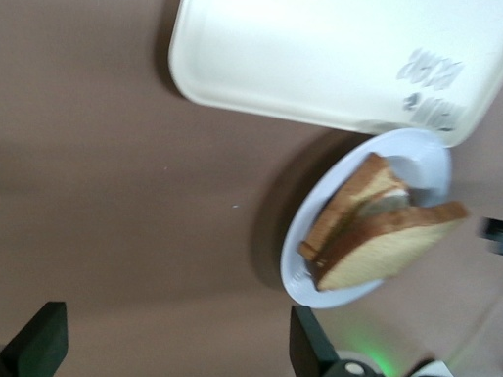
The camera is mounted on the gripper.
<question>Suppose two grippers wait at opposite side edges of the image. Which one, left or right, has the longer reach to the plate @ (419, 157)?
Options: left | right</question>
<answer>left</answer>
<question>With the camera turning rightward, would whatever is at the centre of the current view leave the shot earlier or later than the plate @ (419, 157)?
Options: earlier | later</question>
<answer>earlier</answer>
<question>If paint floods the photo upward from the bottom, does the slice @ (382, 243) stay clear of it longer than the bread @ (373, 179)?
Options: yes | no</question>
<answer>no</answer>
